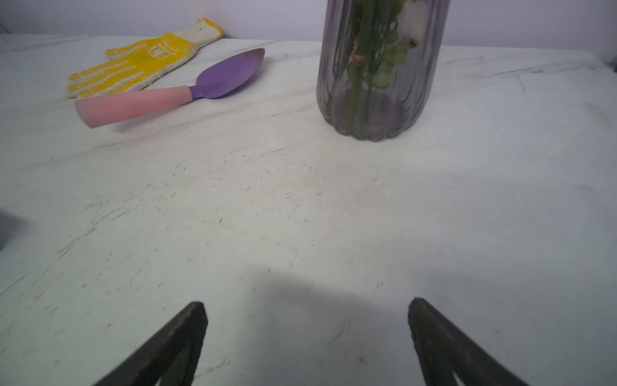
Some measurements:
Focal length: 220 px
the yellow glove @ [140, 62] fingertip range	40.8 cm
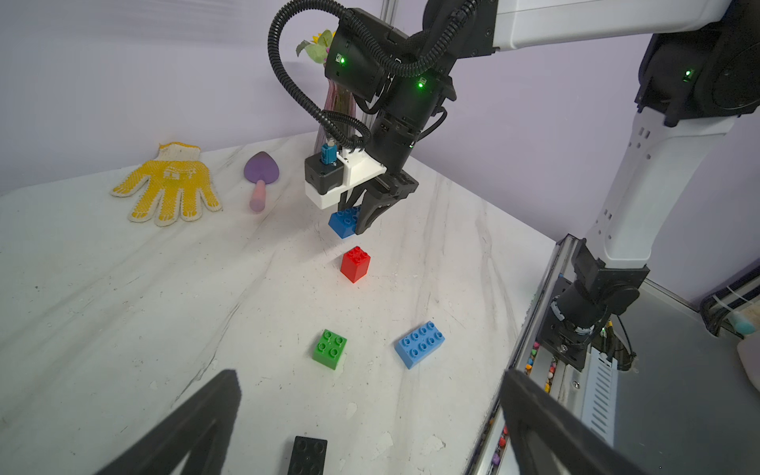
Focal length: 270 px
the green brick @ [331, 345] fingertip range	25.6 cm
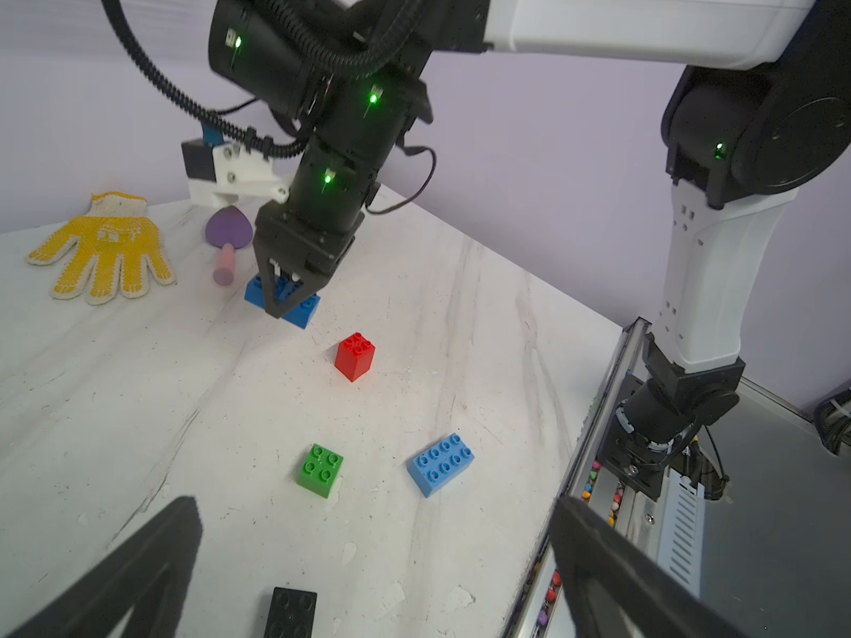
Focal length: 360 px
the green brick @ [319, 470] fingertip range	25.5 cm
